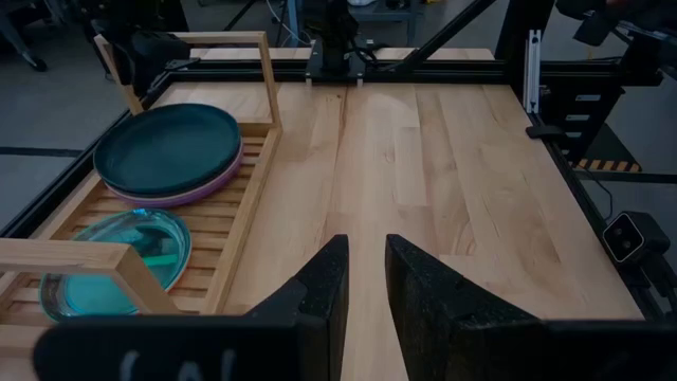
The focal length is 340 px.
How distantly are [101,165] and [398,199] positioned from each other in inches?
15.95

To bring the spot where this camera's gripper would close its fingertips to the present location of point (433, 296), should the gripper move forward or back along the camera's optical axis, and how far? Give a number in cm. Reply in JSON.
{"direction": "back", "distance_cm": 4.2}

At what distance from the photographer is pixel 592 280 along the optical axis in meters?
0.379

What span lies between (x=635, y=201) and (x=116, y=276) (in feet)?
7.125

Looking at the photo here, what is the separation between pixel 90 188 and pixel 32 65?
3664 millimetres

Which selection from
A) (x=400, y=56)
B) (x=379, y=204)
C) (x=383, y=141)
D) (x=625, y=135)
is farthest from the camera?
(x=625, y=135)

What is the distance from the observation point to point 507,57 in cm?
70.7

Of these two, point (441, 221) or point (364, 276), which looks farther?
point (441, 221)

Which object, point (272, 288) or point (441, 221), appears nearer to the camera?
point (272, 288)

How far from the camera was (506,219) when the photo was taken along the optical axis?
1.458ft

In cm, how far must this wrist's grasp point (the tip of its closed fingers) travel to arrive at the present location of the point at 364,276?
29.0

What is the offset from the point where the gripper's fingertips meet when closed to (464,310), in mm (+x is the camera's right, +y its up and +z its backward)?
(12, -2, 48)

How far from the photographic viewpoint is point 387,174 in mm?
513

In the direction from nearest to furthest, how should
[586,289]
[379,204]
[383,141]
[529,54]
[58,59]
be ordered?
[586,289]
[379,204]
[383,141]
[529,54]
[58,59]

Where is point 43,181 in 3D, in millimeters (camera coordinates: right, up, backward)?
(-1719, 74, -1960)

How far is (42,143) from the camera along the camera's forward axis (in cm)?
224.9

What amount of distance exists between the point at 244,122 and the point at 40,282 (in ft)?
1.137

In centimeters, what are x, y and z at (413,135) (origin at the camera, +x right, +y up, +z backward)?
(12.2, 9.9, -58.1)

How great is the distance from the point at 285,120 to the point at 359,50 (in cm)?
24.1

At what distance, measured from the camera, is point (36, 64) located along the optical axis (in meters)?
3.018

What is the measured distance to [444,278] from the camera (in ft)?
0.246

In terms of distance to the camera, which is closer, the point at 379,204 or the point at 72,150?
the point at 379,204

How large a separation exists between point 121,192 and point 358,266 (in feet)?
1.042

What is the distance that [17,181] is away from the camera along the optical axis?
1972 mm

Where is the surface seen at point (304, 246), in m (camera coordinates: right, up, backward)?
(-0.045, -0.064, -0.423)

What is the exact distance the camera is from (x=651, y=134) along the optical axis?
2057mm

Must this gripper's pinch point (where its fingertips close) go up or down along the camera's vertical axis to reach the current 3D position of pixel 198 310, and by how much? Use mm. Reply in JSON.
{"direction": "down", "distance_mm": 102}
